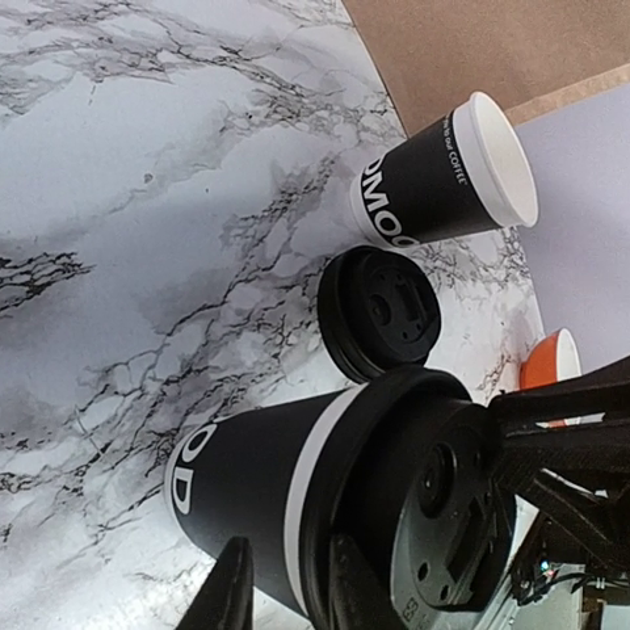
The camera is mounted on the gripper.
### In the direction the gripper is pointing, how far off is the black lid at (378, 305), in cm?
17.9 cm or so.

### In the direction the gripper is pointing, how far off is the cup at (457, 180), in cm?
18.2 cm or so.

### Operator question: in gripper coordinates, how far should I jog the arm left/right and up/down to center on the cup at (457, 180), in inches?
Move the gripper 3.8 in right and 2.6 in up.

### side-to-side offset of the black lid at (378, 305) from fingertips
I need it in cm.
About 5.3 cm right.

